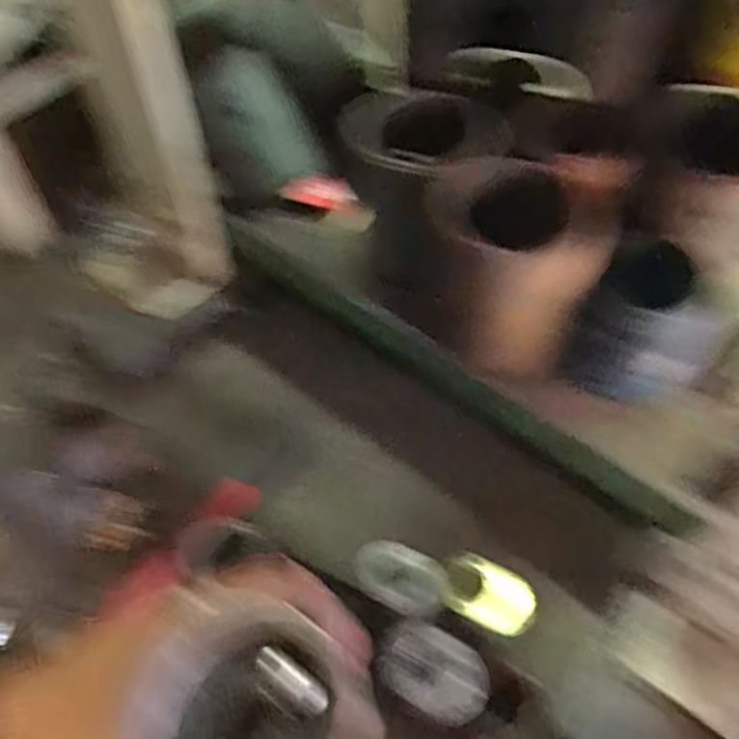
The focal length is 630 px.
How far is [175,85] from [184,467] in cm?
55.3

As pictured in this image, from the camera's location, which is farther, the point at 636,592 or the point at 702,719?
the point at 636,592

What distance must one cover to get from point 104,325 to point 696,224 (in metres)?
0.598

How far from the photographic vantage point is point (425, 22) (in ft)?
2.420

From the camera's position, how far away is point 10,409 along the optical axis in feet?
2.200

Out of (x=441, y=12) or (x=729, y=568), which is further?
(x=441, y=12)

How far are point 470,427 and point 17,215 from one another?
2.105ft

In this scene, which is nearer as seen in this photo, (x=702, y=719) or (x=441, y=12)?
(x=702, y=719)

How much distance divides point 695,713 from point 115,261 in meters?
0.710

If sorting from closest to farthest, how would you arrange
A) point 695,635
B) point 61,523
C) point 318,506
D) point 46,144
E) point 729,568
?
point 729,568, point 695,635, point 61,523, point 318,506, point 46,144

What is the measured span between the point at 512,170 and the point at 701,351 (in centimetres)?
19.3

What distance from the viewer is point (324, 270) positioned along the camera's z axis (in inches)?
25.92

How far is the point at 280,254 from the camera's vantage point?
65.5 cm

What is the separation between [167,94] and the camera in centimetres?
86.9

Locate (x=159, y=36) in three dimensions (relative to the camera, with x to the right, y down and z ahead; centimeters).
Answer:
(-25.1, -39.8, 74.9)

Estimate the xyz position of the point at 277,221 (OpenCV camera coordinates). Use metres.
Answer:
(-0.094, -0.152, 0.641)

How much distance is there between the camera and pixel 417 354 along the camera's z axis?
601mm

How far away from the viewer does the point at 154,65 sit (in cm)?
79.3

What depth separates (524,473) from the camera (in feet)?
1.963

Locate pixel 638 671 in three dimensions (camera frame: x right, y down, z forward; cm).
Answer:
(19.8, 22.3, 46.2)

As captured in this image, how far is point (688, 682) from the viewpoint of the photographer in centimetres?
45.9

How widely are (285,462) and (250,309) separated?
17.0 cm

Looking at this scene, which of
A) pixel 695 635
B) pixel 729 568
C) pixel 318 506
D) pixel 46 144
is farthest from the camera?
pixel 46 144
